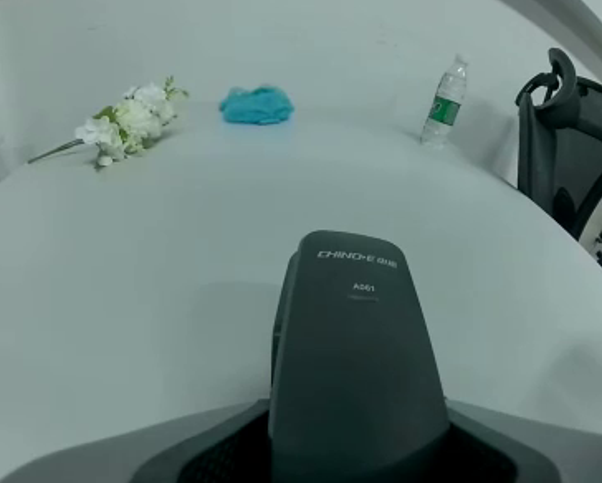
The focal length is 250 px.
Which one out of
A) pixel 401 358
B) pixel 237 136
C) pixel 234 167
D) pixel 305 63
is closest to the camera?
pixel 401 358

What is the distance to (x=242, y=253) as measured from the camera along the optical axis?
0.188 meters

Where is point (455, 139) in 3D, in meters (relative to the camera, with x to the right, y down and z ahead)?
(0.616, -0.446, 0.900)

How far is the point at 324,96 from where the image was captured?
32.26 inches

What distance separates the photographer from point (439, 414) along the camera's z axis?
6.6cm

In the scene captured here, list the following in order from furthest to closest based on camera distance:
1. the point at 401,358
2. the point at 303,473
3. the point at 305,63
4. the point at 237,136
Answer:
the point at 305,63, the point at 237,136, the point at 401,358, the point at 303,473

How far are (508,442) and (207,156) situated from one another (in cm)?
40.0

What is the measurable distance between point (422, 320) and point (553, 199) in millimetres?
1033

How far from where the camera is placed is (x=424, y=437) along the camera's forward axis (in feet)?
0.198

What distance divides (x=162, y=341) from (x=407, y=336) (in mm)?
127

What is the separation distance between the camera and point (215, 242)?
19.6cm

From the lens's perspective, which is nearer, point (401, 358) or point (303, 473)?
point (303, 473)

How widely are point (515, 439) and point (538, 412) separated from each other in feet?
0.311

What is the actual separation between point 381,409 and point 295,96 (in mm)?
927

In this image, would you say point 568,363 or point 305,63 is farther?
point 305,63

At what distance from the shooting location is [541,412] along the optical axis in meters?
0.086

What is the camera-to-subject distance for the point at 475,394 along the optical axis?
101mm

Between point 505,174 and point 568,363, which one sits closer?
point 568,363

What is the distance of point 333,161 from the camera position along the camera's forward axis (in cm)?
36.2

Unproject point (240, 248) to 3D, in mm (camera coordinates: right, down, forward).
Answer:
(-46, 5, 192)

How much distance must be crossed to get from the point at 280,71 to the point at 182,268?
835mm

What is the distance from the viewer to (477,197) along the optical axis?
33.3 cm

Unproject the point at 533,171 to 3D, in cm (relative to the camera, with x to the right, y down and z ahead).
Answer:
(45.6, -16.6, 37.8)
